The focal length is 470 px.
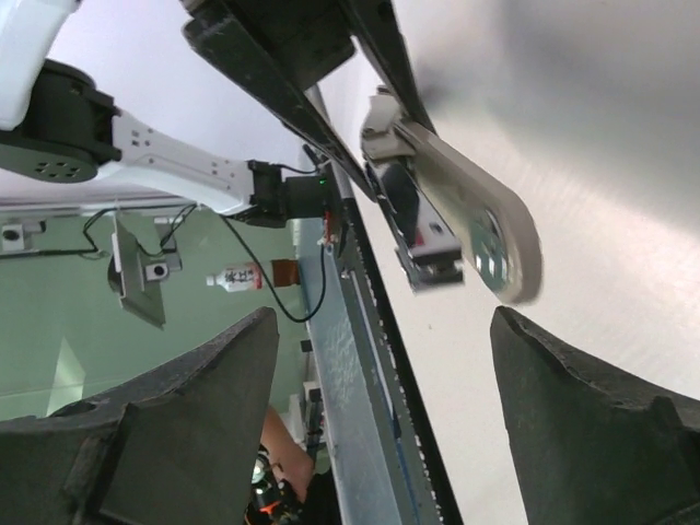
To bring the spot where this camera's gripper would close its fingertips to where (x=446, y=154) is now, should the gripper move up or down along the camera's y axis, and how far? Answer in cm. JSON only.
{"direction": "up", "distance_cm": 5.9}

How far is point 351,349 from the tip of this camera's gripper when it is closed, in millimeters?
527

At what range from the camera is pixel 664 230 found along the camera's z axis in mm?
156

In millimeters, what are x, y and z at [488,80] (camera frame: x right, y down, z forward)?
(80, -104, 263)

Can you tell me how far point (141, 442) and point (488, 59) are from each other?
26.2 centimetres

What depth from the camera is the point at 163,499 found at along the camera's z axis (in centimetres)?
7.5

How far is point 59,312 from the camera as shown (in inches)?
62.84

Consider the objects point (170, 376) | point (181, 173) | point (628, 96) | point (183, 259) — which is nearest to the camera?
point (170, 376)

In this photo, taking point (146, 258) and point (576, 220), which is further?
point (146, 258)

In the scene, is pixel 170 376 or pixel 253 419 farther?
pixel 253 419

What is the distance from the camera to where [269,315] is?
0.454ft

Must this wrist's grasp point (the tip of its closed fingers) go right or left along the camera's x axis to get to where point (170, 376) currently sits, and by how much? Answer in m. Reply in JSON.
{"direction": "left", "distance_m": 0.045}

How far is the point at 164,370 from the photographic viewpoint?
0.318 ft

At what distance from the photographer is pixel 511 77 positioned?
9.45 inches

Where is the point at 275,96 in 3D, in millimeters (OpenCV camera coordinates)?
(-34, -75, 217)

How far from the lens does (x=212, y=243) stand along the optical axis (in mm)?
1223

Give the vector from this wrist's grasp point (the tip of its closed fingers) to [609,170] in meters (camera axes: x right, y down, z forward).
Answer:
(0.093, -0.054, 0.030)

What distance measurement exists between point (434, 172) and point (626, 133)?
0.074m

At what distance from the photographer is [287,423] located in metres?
1.236

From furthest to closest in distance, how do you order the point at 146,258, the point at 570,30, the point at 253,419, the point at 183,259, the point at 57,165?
1. the point at 183,259
2. the point at 146,258
3. the point at 57,165
4. the point at 570,30
5. the point at 253,419

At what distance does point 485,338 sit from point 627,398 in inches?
8.81

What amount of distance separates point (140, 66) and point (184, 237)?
46.4cm

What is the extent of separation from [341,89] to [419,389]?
0.390m

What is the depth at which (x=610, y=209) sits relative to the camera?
181 mm

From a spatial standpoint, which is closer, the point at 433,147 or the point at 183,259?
the point at 433,147

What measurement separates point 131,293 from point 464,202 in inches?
39.53

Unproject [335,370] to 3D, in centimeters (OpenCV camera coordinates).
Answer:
(-2.3, 18.4, 80.7)
